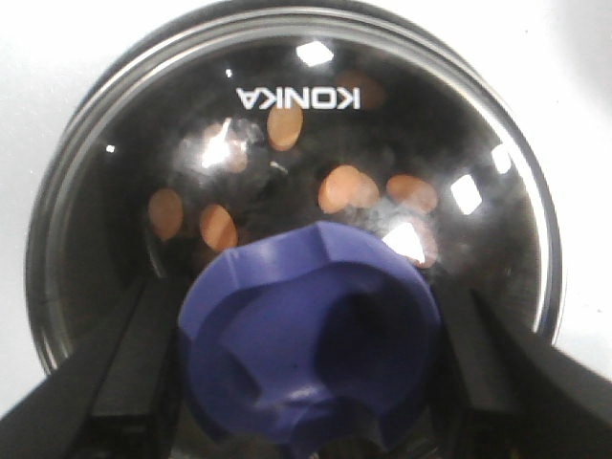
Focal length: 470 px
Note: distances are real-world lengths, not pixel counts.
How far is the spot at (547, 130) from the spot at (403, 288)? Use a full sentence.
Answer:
The Euclidean distance from the spot at (547, 130) to the spot at (403, 288) measures 19.1 centimetres.
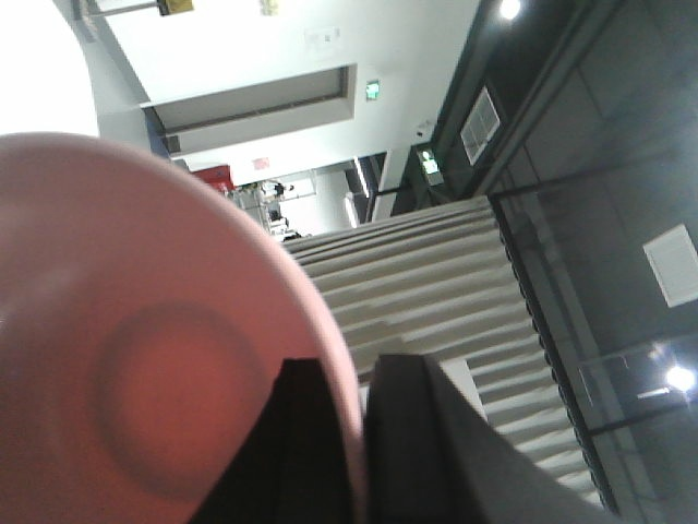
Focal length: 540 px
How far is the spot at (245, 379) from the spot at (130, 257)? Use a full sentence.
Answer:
The Euclidean distance from the spot at (245, 379) to the spot at (130, 257) measures 4.9 centimetres.
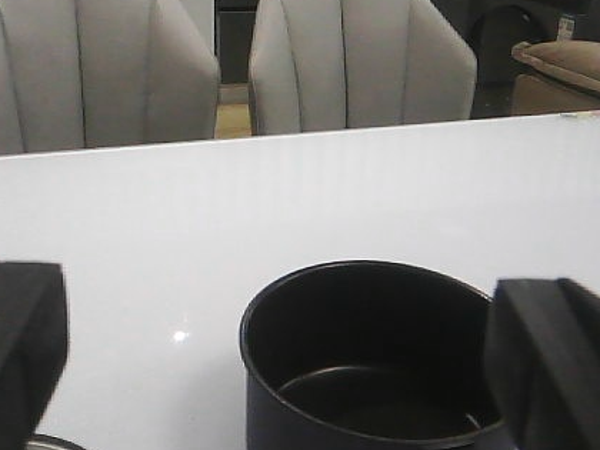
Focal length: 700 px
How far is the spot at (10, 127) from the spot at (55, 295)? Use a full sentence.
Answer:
The Euclidean distance from the spot at (10, 127) to the spot at (55, 295) measures 118.0 centimetres.
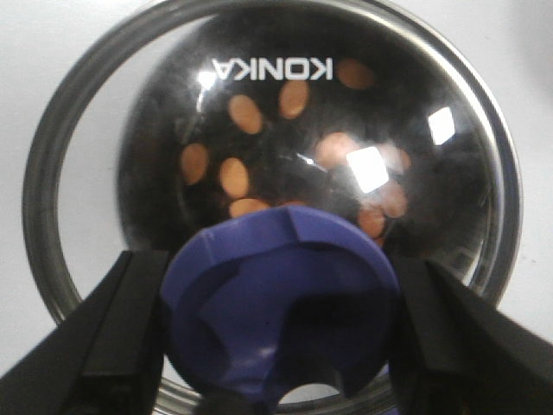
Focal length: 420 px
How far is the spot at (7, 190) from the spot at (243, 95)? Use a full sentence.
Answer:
The Euclidean distance from the spot at (7, 190) to the spot at (243, 95) measures 19.6 centimetres.
